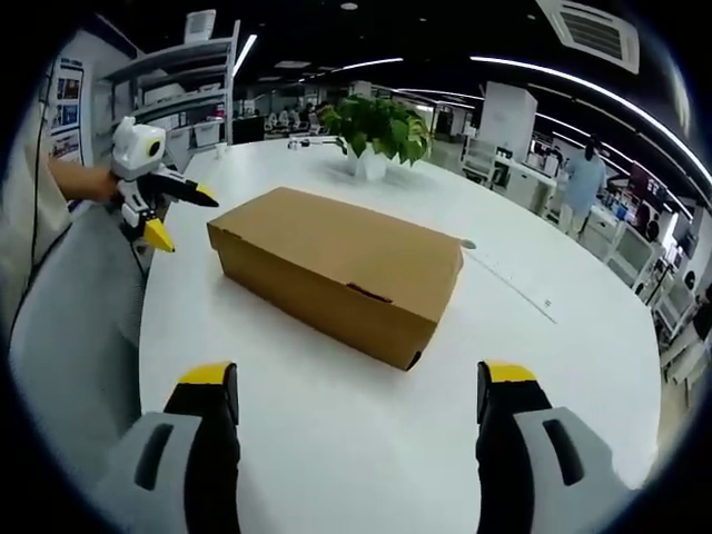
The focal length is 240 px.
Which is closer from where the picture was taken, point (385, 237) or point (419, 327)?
point (419, 327)

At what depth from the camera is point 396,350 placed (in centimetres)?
21.5

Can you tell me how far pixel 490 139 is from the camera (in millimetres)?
4201

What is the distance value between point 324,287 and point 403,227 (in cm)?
13.5

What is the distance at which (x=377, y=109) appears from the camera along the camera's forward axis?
58.0cm

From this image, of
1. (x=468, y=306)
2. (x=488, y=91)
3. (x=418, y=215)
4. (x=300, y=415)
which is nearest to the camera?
(x=300, y=415)

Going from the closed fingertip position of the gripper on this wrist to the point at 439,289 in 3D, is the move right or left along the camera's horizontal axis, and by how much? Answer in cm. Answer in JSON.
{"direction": "right", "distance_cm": 6.3}

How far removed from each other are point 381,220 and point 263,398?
248 mm

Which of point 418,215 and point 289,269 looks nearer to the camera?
point 289,269

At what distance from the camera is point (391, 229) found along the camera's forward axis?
0.921ft

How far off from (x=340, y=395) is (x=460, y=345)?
0.16 meters

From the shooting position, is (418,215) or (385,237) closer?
(385,237)

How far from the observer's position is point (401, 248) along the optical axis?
0.816 ft

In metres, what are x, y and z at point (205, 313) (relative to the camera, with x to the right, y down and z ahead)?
(-0.200, 0.066, 0.258)

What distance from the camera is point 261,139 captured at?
2.40 meters

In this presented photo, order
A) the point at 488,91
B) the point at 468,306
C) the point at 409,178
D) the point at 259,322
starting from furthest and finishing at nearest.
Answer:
the point at 488,91
the point at 409,178
the point at 468,306
the point at 259,322

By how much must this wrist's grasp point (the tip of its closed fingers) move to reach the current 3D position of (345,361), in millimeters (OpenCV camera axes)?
(-24, 49, 107)

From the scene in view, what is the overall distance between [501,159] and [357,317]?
3.40m

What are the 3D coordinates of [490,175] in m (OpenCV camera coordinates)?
(1.796, -1.192, 2.657)

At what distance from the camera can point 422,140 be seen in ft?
2.25

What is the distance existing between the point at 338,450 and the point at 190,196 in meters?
0.38

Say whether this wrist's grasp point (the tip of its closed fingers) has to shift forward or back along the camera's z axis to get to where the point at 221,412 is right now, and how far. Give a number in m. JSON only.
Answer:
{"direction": "back", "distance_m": 0.065}

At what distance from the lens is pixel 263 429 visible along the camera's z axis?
0.16 m

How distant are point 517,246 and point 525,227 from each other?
189 millimetres

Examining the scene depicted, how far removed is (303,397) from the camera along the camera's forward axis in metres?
0.20

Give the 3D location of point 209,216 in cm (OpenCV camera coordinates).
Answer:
(-35.3, -11.2, 47.4)

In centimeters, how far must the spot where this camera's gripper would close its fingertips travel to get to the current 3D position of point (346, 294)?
8.1
